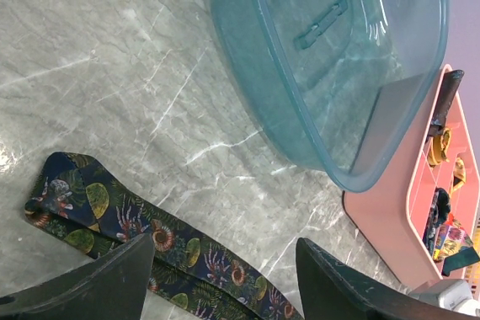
the pink tray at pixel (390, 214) approach depth from the gripper tips: 149 millimetres
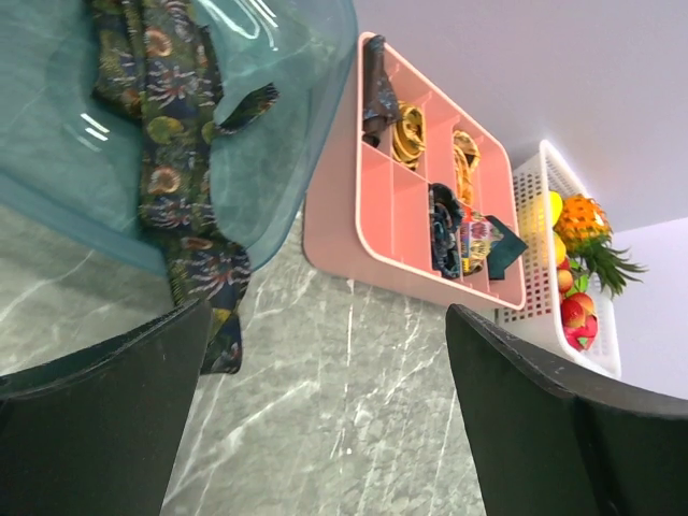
the pink tray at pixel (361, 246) approach depth from the gripper tips: 142 millimetres
